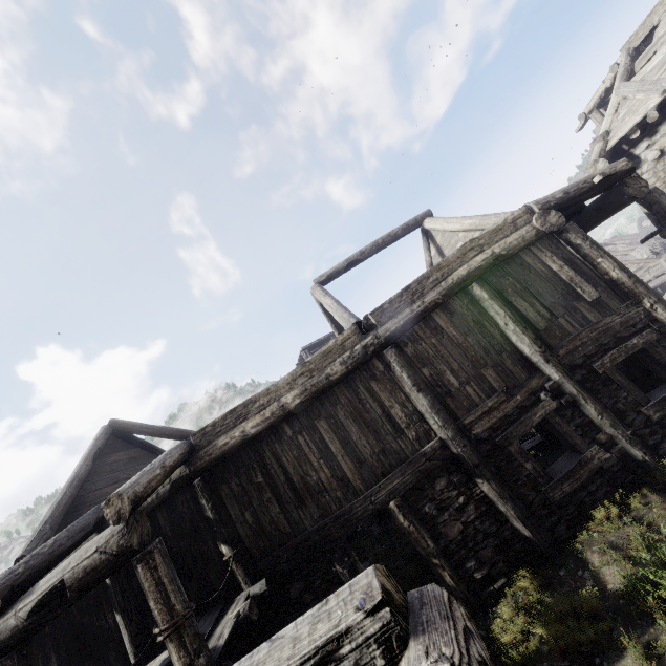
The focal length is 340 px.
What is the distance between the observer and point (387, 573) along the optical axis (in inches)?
68.7

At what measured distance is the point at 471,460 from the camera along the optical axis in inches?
251

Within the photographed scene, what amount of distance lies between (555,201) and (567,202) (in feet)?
1.03

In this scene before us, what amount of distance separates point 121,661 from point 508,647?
7010mm

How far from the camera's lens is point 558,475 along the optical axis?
6.29m

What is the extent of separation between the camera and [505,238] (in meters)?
7.44

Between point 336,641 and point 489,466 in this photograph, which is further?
point 489,466

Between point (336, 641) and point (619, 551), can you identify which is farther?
point (619, 551)

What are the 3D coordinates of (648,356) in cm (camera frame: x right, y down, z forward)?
(632, 46, 670)

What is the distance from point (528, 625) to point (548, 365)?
4307 millimetres

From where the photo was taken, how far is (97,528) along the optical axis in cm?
685

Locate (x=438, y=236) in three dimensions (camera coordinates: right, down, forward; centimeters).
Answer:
(378, -344, 1195)

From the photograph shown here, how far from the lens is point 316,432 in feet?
23.0

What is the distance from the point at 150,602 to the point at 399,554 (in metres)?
7.16

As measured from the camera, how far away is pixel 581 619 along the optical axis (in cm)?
466

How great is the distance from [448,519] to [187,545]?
5.16 metres

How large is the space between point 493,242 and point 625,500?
5.46 meters

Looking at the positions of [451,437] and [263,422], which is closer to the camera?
[451,437]

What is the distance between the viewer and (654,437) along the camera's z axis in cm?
625

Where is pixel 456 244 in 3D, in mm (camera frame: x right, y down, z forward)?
(4104, -2919, 11113)

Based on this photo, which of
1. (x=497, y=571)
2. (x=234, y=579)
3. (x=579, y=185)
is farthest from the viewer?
(x=579, y=185)

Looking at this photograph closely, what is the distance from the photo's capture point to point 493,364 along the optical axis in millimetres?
6910

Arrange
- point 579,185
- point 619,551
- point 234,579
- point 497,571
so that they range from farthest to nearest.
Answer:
1. point 579,185
2. point 234,579
3. point 497,571
4. point 619,551
